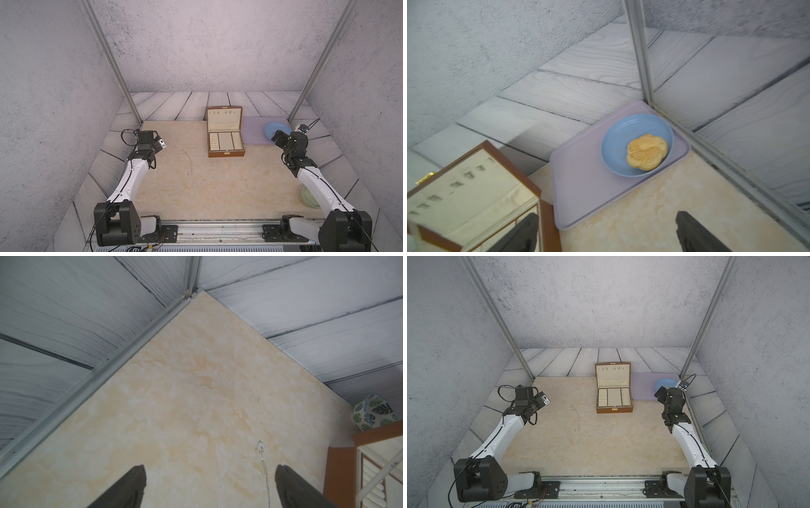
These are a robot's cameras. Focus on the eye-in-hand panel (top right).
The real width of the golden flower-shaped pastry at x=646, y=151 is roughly 8.7 cm.
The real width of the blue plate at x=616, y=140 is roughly 19.2 cm.
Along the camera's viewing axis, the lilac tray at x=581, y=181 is 39.4 cm out.
